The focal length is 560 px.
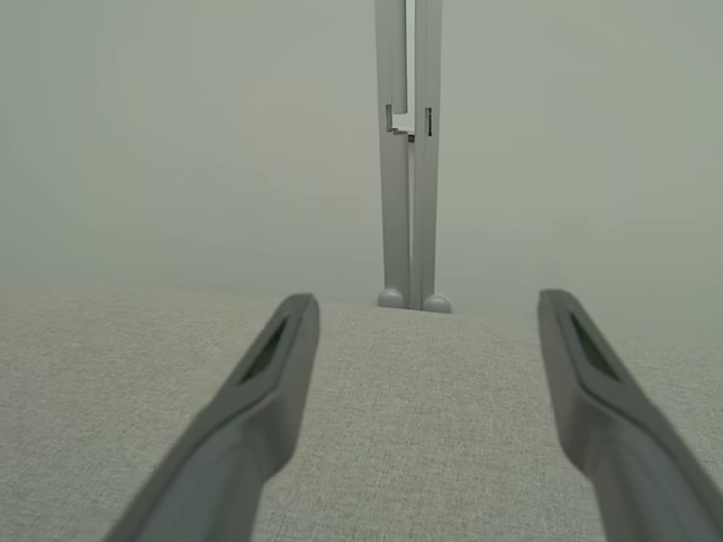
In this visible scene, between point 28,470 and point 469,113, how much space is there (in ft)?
1.878

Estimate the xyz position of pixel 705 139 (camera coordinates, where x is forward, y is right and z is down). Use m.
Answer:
(0.614, 0.403, -0.153)

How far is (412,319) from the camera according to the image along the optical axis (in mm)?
490

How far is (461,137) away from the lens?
69.8 centimetres

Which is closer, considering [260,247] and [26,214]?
[260,247]

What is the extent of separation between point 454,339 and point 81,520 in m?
0.278

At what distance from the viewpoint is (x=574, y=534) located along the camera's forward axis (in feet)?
0.865

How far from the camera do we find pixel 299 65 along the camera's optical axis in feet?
2.393

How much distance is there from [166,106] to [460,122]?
41.7 cm

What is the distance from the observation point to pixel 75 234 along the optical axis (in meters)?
0.945

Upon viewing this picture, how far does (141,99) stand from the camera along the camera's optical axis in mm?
812

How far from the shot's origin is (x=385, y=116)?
2.372 feet

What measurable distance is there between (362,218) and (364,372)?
42.1 centimetres

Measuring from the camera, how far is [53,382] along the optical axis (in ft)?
1.325

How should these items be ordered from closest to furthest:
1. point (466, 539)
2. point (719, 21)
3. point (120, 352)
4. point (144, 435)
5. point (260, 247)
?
point (466, 539)
point (144, 435)
point (120, 352)
point (719, 21)
point (260, 247)

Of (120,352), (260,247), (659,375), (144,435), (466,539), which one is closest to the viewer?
(466,539)

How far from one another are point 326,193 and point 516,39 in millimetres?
321

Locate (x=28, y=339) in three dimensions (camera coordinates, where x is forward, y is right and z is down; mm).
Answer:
(464, -264, 54)

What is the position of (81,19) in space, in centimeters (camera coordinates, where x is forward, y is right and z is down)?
(78.8, -38.4, -34.7)

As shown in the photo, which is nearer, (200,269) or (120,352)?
(120,352)

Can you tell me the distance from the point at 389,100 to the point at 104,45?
0.413 meters

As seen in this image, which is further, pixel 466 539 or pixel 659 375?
pixel 659 375

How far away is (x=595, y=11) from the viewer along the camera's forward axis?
0.598 m
